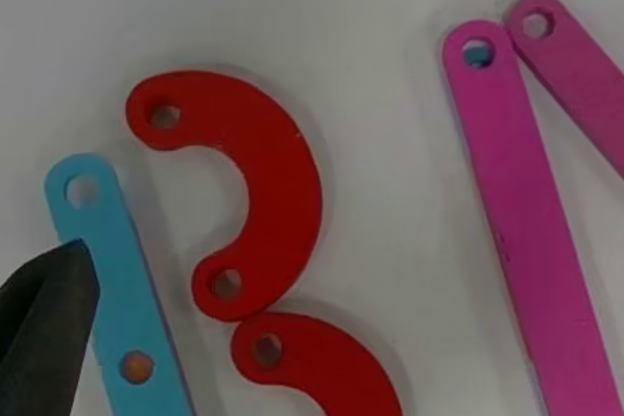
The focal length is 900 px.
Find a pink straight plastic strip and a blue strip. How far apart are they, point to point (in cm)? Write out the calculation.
Pink straight plastic strip: pixel (532, 235), depth ≈ 25.2 cm
Blue strip: pixel (152, 409), depth ≈ 24.6 cm
Difference across the image ≈ 11.5 cm
Depth difference = 25.2 - 24.6 = 0.6 cm
Distance = √(difference across the image² + depth difference²) = √(11.5² + 0.6²) = 11.5 cm
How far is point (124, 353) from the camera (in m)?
0.246
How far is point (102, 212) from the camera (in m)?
0.246
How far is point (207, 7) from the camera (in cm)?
26.1
